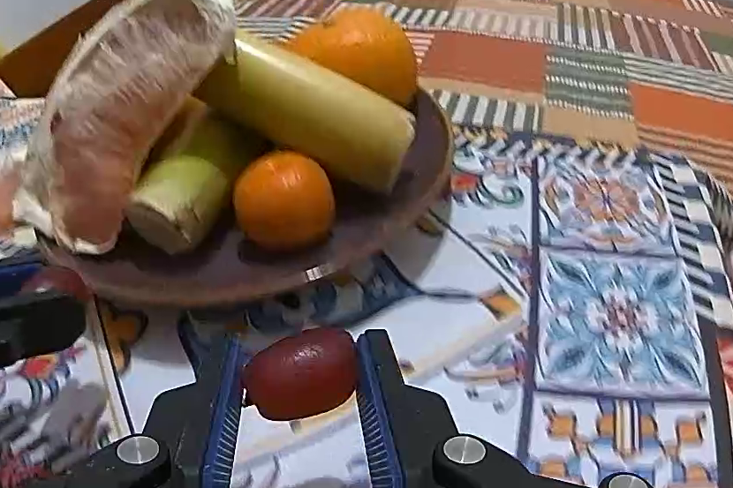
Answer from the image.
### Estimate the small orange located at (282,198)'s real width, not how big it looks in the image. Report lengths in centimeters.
My estimate is 3.6 cm.

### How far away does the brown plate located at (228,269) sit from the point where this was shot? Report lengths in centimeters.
Roughly 20.2 cm.

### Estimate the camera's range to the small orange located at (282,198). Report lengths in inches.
Roughly 7.5 in from the viewpoint.

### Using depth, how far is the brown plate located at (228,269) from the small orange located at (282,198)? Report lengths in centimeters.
Approximately 3.5 cm.

